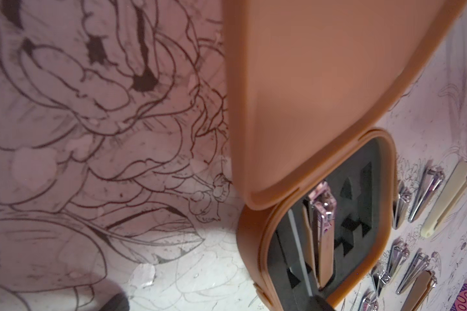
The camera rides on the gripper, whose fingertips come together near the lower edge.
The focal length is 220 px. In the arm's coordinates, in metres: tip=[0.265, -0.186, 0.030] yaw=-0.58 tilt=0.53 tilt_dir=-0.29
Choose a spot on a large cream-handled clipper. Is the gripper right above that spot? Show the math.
Large cream-handled clipper: at (464, 176)
Spot straight below the gripper: (198, 277)
Gap right in the image ≈ 0.312 m
Gap up in the image ≈ 0.009 m
Image right, in the arm's axes = (cos(yaw), sin(yaw)) = (cos(-0.58), sin(-0.58)) = (0.836, -0.548)
Image up, in the arm's axes = (-sin(yaw), cos(yaw)) = (0.548, 0.836)
Move = gap right · image right + gap up · image up = 0.312 · (0.836, -0.548) + 0.009 · (0.548, 0.836) = (0.266, -0.163) m
Goal = tip + move = (0.265, -0.186) + (0.266, -0.163) = (0.531, -0.349) m
Length of the move = √(0.266² + (-0.163)²) = 0.312 m
Lined up (within 0.02 m)? 0.312 ≥ 0.02, so no
